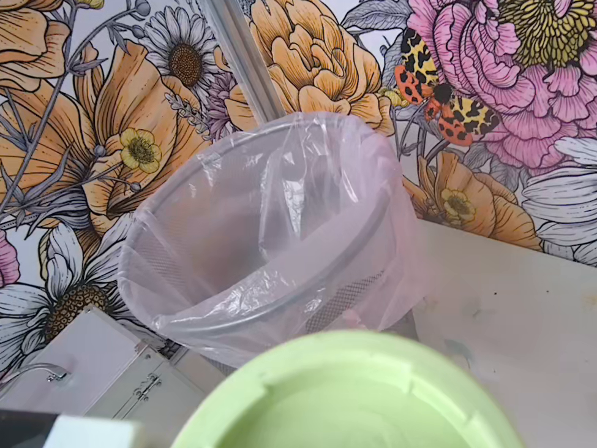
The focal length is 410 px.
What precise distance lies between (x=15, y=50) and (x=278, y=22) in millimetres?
325

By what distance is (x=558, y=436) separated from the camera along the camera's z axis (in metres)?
0.382

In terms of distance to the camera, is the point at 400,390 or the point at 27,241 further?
the point at 27,241

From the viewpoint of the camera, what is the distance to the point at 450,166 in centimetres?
59.7

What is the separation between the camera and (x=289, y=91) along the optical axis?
0.753 metres

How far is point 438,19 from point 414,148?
7.21 inches

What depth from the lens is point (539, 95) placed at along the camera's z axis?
442 mm

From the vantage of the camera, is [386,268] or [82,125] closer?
[386,268]

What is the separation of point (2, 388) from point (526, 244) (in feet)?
2.224

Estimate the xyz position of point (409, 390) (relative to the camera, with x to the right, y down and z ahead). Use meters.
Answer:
(0.024, 0.034, 0.084)

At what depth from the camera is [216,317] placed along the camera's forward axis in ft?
0.954

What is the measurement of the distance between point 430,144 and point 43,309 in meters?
0.580

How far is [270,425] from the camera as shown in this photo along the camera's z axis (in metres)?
0.088

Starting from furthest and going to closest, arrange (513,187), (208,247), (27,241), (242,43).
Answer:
(242,43)
(27,241)
(513,187)
(208,247)

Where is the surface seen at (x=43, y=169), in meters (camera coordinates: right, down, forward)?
(-0.314, -0.057, 0.602)

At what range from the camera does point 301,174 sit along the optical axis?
457mm

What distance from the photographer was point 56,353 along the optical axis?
55.0 centimetres
